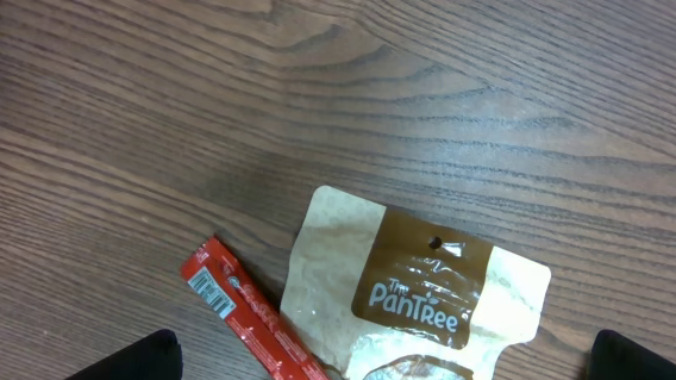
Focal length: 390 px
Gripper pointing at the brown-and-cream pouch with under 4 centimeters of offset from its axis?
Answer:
no
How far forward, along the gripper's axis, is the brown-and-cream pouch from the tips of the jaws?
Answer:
10.6 centimeters
